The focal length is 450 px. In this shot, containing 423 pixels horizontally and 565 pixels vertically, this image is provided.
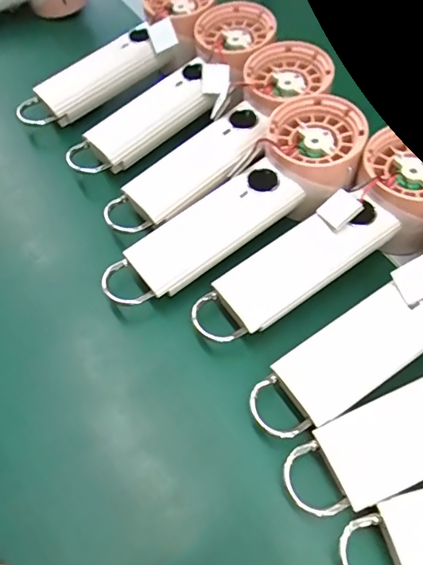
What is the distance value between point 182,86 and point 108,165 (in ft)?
0.29

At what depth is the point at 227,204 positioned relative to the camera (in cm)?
28.9

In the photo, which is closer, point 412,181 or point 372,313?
point 372,313

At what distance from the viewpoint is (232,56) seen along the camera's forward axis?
34.9 centimetres

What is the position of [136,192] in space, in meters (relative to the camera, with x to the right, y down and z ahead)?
(-0.053, -0.064, 0.319)

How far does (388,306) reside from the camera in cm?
25.2

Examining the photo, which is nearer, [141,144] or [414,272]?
[414,272]

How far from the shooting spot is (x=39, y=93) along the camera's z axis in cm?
36.3

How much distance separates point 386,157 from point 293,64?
0.11 m

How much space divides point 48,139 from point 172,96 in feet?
0.36

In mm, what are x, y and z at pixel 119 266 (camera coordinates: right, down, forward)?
(-58, -10, 283)

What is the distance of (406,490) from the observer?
0.699 feet

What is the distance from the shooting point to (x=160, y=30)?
0.37 meters

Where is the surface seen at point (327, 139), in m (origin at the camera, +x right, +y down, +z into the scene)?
(0.076, -0.094, 0.297)

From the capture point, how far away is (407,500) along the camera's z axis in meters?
0.21

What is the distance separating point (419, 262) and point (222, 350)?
12.2 centimetres

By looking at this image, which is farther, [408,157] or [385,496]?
[408,157]

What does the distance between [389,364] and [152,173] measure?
7.83 inches

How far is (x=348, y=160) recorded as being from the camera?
0.28 metres

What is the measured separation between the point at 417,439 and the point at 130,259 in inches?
7.38

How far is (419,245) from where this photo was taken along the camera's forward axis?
28.1 centimetres

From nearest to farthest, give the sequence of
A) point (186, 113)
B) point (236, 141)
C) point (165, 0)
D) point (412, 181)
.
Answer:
1. point (412, 181)
2. point (236, 141)
3. point (186, 113)
4. point (165, 0)

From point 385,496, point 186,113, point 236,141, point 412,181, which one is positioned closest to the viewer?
point 385,496
